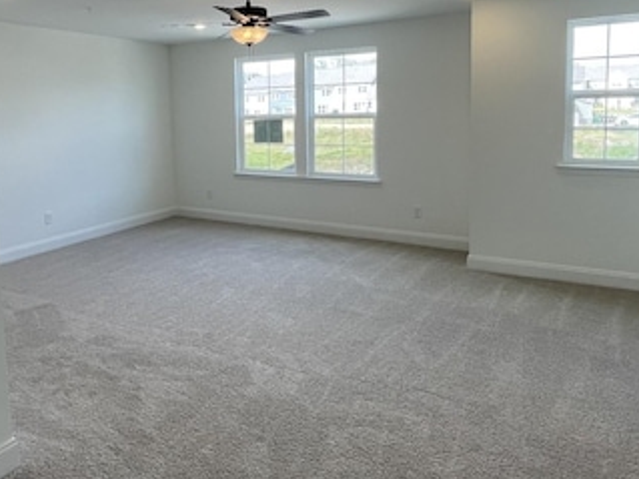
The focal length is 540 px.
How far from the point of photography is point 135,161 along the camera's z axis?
6866mm

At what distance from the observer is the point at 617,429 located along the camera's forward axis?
2884mm

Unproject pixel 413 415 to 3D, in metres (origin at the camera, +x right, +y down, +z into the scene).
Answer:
(0.44, 0.84, 2.91)

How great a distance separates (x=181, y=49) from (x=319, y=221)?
309cm

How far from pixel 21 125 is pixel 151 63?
2.15 m

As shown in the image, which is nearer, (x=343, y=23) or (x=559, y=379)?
(x=559, y=379)

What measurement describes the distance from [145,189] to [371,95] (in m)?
3.31

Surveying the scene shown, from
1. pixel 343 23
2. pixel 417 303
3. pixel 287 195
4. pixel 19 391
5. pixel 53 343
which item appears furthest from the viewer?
pixel 287 195

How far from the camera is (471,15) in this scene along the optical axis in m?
4.91

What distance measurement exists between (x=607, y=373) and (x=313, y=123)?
415cm

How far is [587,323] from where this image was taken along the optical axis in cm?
410

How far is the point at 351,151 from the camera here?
250 inches

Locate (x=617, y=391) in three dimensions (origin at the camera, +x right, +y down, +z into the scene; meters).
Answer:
(1.56, 0.77, 3.22)

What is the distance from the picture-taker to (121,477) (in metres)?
2.36

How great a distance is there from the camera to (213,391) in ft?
9.98

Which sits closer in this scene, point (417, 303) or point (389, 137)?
point (417, 303)

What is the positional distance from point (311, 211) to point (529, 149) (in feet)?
8.93

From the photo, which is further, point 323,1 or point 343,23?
point 343,23

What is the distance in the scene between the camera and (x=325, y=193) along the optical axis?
21.6 feet

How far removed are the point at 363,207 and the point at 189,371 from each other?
360cm

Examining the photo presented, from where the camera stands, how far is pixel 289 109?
6601 millimetres

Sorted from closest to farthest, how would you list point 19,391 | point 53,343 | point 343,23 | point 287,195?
point 19,391, point 53,343, point 343,23, point 287,195

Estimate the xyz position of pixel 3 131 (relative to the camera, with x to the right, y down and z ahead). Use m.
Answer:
(-3.28, -1.12, 5.09)
